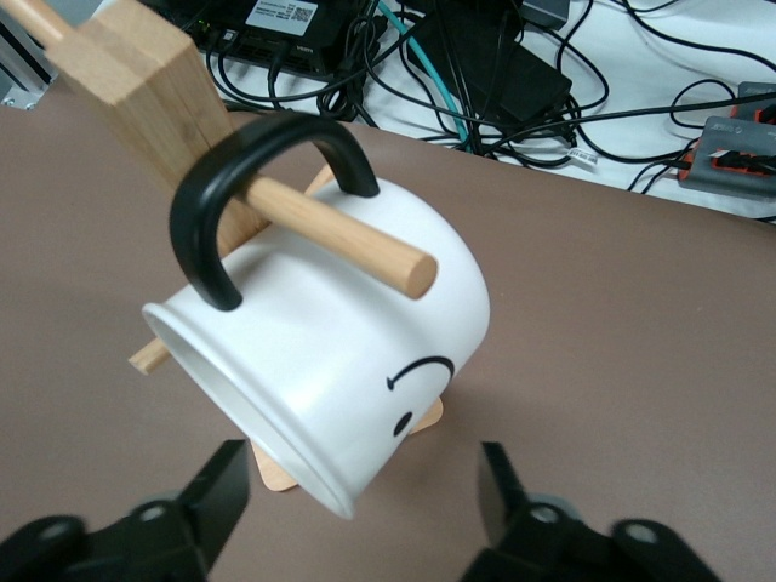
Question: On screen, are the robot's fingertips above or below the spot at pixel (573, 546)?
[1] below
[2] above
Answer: [2]

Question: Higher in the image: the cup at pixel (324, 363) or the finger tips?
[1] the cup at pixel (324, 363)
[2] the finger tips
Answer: [1]

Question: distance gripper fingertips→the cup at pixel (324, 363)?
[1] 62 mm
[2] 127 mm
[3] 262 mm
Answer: [1]

